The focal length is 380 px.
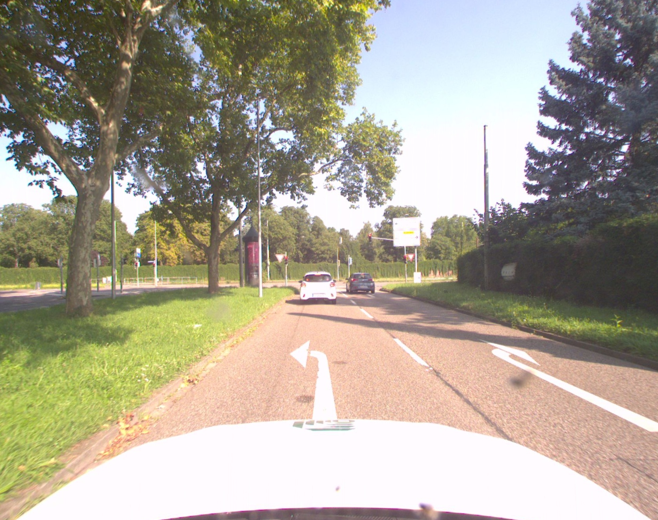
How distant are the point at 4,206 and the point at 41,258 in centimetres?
1147

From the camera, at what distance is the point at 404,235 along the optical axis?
32628 mm

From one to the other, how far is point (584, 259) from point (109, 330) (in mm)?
14466

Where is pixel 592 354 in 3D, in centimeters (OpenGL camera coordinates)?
(465, -166, -683)

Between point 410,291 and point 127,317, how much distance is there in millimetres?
16419

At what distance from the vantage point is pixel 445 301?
52.3 feet

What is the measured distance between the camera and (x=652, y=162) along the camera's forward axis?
13861 millimetres

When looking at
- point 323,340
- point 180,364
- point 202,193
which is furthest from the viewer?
point 202,193

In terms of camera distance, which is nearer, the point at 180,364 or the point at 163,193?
the point at 180,364

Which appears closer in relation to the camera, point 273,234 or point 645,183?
point 645,183

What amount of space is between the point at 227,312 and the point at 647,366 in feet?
32.7

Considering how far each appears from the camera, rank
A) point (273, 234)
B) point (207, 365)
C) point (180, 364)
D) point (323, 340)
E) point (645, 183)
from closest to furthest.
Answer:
point (180, 364), point (207, 365), point (323, 340), point (645, 183), point (273, 234)

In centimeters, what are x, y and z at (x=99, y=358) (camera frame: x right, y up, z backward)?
(-334, -142, -541)

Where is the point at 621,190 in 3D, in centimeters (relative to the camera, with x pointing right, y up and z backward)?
(1033, 240, -1395)

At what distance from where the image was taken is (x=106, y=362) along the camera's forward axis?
194 inches

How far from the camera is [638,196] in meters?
13.4

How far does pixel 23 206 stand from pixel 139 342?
84.8 meters

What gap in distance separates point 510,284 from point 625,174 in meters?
6.54

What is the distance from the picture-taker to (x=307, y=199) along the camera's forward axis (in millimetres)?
26835

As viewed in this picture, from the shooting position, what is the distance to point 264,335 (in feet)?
29.7

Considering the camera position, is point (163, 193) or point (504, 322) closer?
point (504, 322)

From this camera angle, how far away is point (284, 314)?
13497 millimetres

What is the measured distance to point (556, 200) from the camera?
53.7 ft
